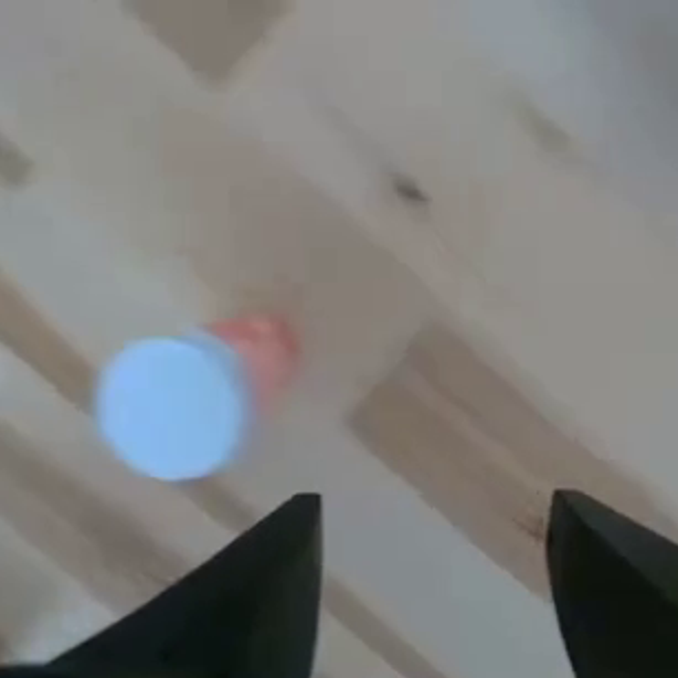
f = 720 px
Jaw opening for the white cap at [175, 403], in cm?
2.8

